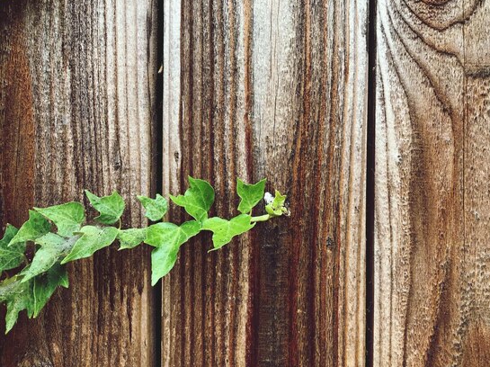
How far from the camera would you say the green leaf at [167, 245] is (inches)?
18.9 in
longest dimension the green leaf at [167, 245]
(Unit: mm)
47 mm
